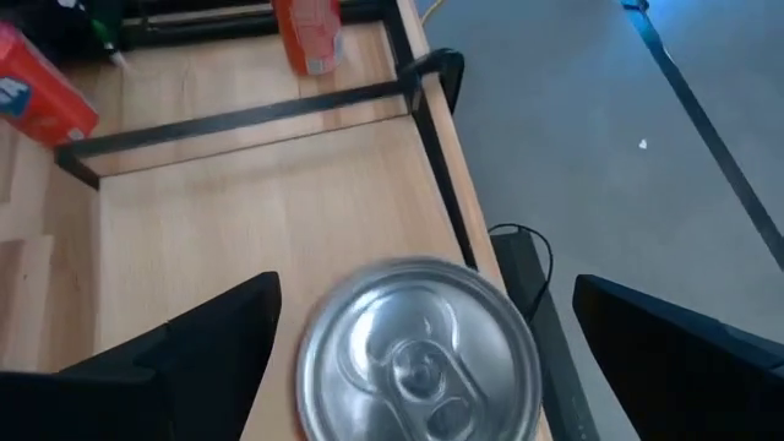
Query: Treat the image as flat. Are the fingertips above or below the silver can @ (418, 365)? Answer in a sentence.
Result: In the image, the fingertips are above the silver can @ (418, 365).
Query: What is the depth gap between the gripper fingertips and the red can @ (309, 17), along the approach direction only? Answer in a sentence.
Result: The along-axis distance from the fingertips to the red can @ (309, 17) works out to 327 millimetres.
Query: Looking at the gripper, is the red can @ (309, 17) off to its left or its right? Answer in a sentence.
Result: The lateral correction needed for the red can @ (309, 17) is to the left.
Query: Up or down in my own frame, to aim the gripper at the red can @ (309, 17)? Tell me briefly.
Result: The gripper should go up.
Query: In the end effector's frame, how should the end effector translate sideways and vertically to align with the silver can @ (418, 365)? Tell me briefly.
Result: Move 1 millimetre left and 84 millimetres down.
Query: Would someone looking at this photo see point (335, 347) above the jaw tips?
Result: No.
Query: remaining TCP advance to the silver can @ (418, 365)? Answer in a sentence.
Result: For the fingertips to be even with the silver can @ (418, 365), the arm must advance 66 millimetres.
